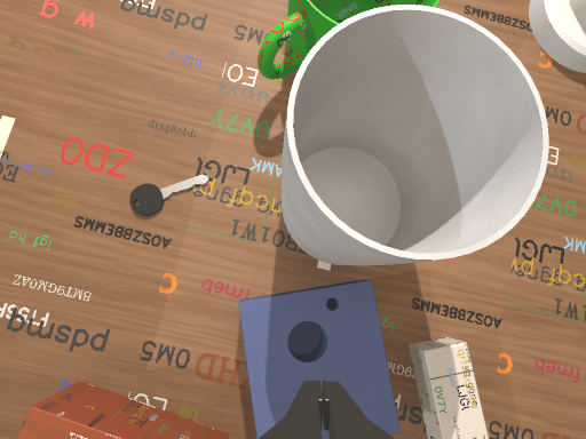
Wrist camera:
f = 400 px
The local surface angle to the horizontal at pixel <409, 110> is 88°.
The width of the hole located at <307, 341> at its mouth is 2.2 cm.
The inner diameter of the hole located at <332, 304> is 0.7 cm.
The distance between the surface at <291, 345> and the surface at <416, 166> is 13.3 cm.
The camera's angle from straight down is 10°.
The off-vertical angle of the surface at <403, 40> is 1°.
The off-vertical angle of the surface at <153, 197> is 90°.
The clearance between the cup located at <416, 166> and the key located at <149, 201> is 5.0 cm.
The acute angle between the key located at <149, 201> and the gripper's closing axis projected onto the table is 14°.
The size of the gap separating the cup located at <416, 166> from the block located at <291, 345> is 0.9 cm.
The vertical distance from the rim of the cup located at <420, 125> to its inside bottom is 13.3 cm.
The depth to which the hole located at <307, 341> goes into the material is 2.7 cm.
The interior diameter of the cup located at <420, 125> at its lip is 8.9 cm.
